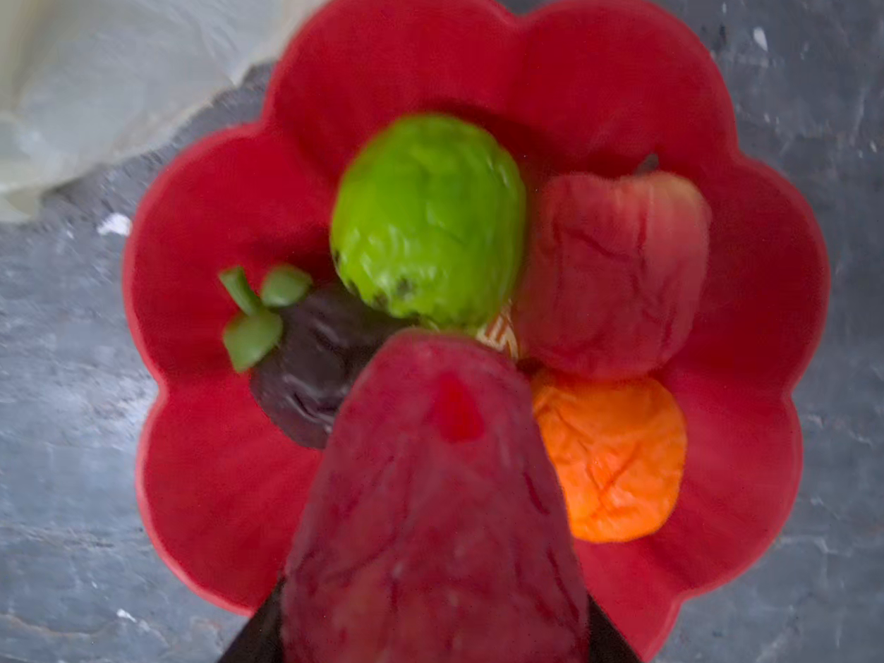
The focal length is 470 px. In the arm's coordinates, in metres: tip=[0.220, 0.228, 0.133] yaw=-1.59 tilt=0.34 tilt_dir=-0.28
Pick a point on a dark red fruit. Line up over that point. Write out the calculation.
Dark red fruit: at (439, 549)
Where the gripper would land: (404, 403)
Offset right in the image ≈ 0.000 m
Offset up in the image ≈ 0.024 m (measured in the arm's xy plane; from this camera angle, the point appears below the landing spot)
Image right, in the arm's axes = (cos(yaw), sin(yaw)) = (cos(-1.59), sin(-1.59)) = (-0.019, -1.000)
Image up, in the arm's axes = (-sin(yaw), cos(yaw)) = (1.000, -0.019)
Move = offset right × image right + offset up × image up = 0.000 × (-0.019, -1.000) + 0.024 × (1.000, -0.019) = (0.024, 0.000) m
New position = tip + move = (0.220, 0.228) + (0.024, 0.000) = (0.244, 0.228) m
Length of the move = √(0.024² + 0.000²) = 0.024 m
Lined up to begin with (within 0.02 m)? 0.024 ≥ 0.02, so no
